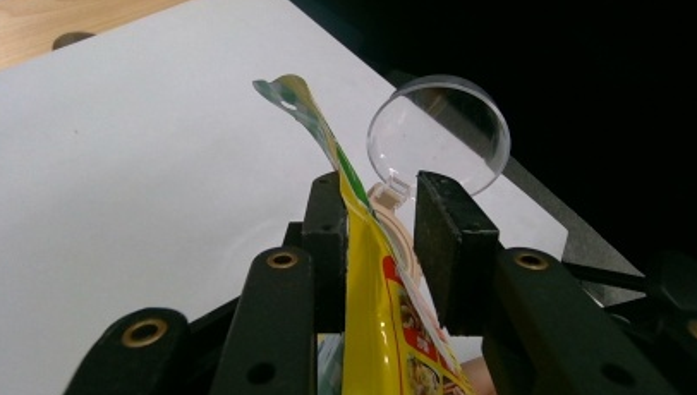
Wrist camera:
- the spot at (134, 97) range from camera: 0.319 metres
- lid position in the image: (436, 133)
